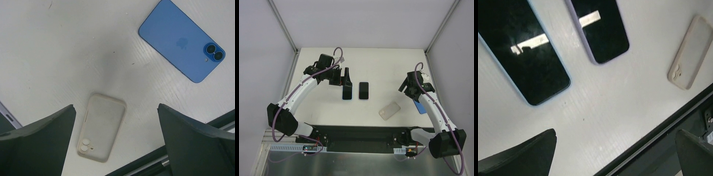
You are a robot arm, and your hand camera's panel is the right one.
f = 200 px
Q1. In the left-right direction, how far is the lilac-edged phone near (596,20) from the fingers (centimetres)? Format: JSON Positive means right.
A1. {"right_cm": -3.1}

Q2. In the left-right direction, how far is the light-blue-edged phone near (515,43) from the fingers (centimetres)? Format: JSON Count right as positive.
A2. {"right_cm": -12.9}

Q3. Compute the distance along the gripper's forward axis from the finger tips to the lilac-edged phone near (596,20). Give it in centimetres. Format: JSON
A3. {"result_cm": 21.3}

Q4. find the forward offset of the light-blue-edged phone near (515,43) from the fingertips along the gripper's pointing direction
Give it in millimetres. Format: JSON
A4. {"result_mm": 145}

